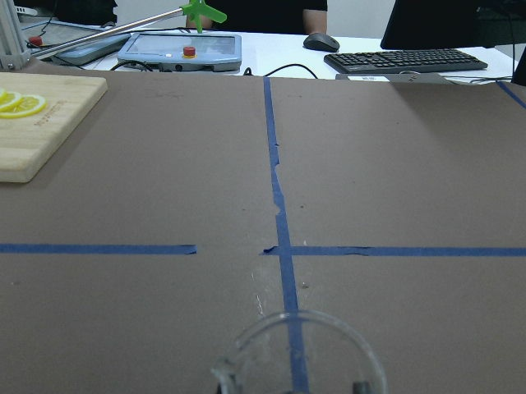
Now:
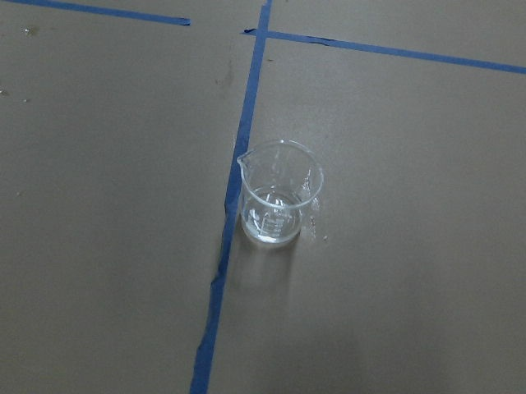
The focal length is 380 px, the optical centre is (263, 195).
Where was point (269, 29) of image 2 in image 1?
[293, 244]
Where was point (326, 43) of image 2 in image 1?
[364, 253]
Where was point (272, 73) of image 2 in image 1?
[313, 305]
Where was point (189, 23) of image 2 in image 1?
[195, 250]
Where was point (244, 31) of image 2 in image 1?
[264, 251]
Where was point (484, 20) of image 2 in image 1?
[513, 199]
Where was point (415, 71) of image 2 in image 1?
[478, 273]
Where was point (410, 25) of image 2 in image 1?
[444, 217]
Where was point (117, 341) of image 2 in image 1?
out of view
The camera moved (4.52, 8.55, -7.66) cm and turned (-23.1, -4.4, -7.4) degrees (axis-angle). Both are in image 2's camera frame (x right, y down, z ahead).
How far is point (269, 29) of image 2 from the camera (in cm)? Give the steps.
Same point in image 1: (293, 244)
Lens distortion: small
Corrected for the turn = (293, 244) rotated by (23.1, 4.4, 7.4) degrees = (328, 94)
Disparity in y = 94 − 29 = 65 px
Pixels from centre = 94 − 195 = -101 px
Depth = (focal length × move down − pixels from centre × move ahead) / disparity = (380 × 8.55 − (-101) × (-7.66)) / 65 = (3249 − 773.66) / 65 = 2475.34 / 65 = 38.1 cm
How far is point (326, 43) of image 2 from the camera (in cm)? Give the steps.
Same point in image 1: (364, 253)
Lens distortion: small
Corrected for the turn = (364, 253) rotated by (23.1, 4.4, 7.4) degrees = (399, 112)
Disparity in x = 399 − 326 = 73 px
Pixels from centre = 399 − 263 = 136 px
Depth = (focal length × move right − pixels from centre × move ahead) / disparity = (380 × 4.52 − 136 × (-7.66)) / 73 = (1717.6 − (-1041.76)) / 73 = 2759.36 / 73 = 37.8 cm
